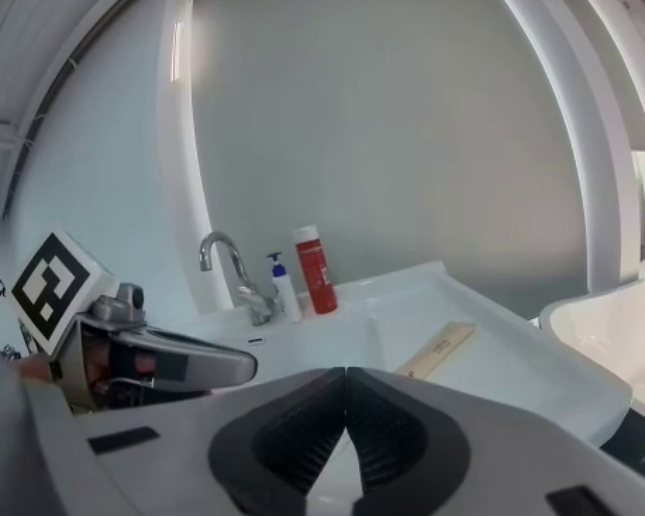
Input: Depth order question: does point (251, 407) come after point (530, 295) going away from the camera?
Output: no
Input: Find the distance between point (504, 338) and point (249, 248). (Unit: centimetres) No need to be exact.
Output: 76 centimeters
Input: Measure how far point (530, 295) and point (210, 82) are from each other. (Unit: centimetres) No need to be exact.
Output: 156 centimeters
